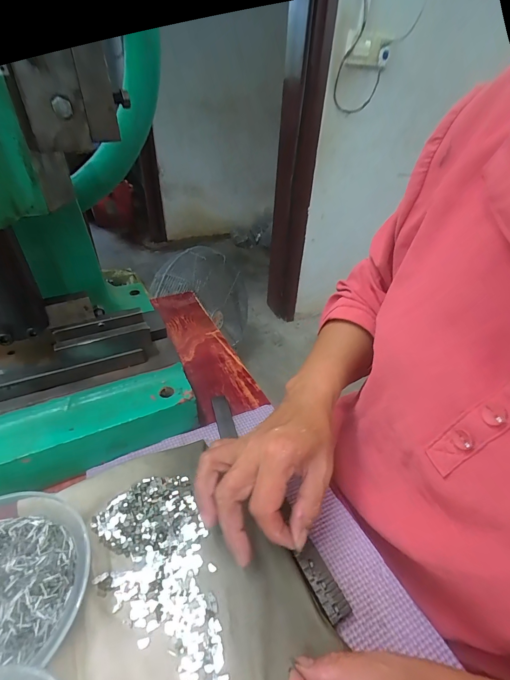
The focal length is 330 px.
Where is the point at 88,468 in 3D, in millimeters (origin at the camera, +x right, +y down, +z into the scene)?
(-163, 126, 321)

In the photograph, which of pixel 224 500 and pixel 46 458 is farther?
pixel 46 458

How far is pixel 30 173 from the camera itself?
0.251 meters

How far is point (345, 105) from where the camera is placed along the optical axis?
3.634 ft

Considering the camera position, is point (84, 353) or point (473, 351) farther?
point (84, 353)

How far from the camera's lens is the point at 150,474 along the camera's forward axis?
306mm

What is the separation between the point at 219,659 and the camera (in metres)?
0.216

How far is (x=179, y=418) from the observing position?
1.119ft

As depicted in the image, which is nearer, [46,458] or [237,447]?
[237,447]

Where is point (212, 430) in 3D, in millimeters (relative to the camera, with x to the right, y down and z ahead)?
(-47, 100, 362)

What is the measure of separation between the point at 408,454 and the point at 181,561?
0.638 ft

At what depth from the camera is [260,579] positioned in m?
0.250

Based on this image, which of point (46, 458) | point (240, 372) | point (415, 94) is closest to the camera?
point (46, 458)

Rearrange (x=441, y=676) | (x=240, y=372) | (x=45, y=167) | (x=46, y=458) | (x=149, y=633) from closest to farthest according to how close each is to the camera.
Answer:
(x=441, y=676)
(x=149, y=633)
(x=45, y=167)
(x=46, y=458)
(x=240, y=372)

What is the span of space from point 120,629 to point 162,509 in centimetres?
7.9

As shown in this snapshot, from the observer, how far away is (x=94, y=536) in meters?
0.269

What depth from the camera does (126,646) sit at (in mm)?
219

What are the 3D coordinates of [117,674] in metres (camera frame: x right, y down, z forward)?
(-0.088, 0.214, 0.209)

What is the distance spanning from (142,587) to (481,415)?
0.859 ft

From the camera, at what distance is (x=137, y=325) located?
333 mm

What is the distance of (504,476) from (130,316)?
1.088 ft

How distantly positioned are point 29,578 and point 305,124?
129.3cm

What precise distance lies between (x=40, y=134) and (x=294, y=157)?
1.131 m
